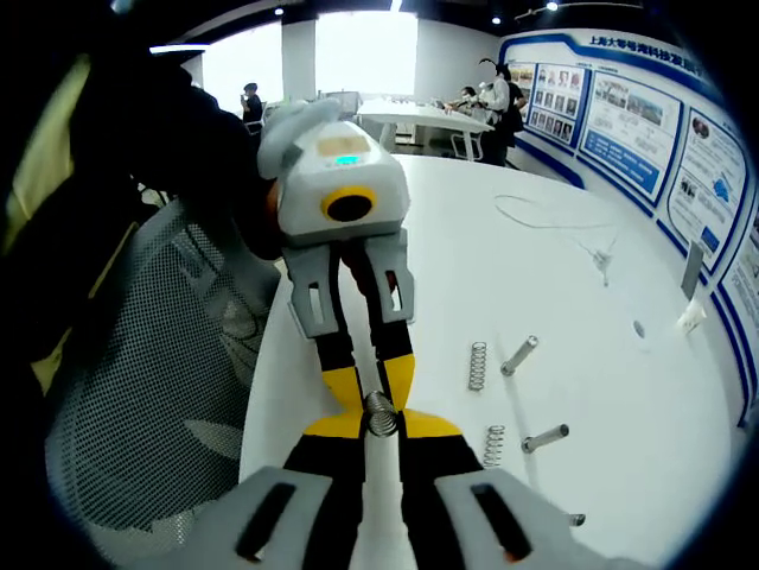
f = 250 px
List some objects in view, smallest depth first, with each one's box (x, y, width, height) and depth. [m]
- metal pin: [522, 424, 47, 30]; 0.169 m
- metal pin: [500, 335, 38, 41]; 0.226 m
- white table: [357, 99, 136, 63]; 1.644 m

